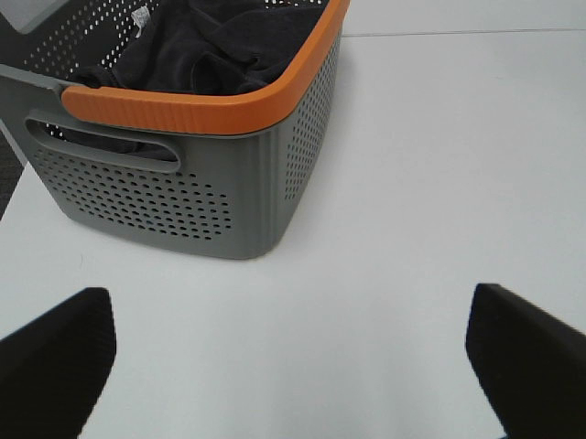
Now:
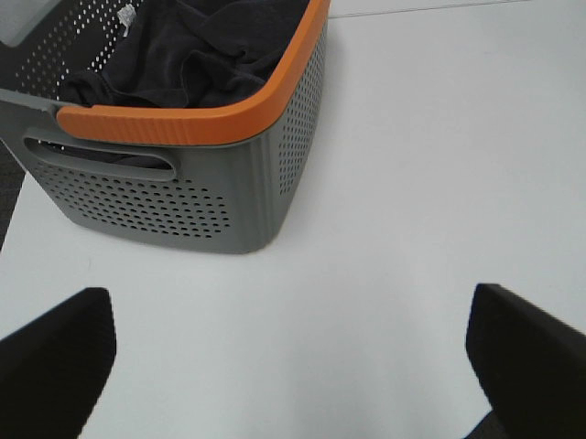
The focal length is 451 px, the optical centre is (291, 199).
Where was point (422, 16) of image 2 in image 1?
[434, 40]
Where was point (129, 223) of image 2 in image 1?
[127, 220]
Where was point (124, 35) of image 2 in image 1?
[137, 36]
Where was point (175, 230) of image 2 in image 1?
[173, 230]
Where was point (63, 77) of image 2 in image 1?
[72, 70]
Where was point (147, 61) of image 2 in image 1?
[158, 63]
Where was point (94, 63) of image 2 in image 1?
[105, 61]
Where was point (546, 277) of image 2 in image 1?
[556, 302]
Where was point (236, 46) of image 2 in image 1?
[248, 52]
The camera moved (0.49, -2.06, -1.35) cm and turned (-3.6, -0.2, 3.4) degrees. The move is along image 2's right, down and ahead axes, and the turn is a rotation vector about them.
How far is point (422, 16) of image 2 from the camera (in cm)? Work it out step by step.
Match in image 1: (434, 40)
Lens distortion: small
Corrected for the turn = (434, 40) rotated by (3.6, 0.2, -3.4) degrees = (429, -1)
Shift in y = -1 - 16 = -17 px
Pixels from centre = -1 - 199 = -200 px
Depth = (focal length * move down - pixels from centre * move ahead) / shift = (451 * (-2.06) - (-200) * (-1.35)) / (-17) = (-929.06 - 270) / (-17) = -1199.06 / (-17) = 70.5 cm
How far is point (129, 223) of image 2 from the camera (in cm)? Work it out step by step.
Match in image 1: (127, 220)
Lens distortion: small
Corrected for the turn = (127, 220) rotated by (3.6, 0.2, -3.4) degrees = (130, 201)
Shift in y = 201 - 223 = -22 px
Pixels from centre = 201 - 199 = 2 px
Depth = (focal length * move down - pixels from centre * move ahead) / shift = (451 * (-2.06) - 2 * (-1.35)) / (-22) = (-929.06 - (-2.7)) / (-22) = -926.36 / (-22) = 42.1 cm
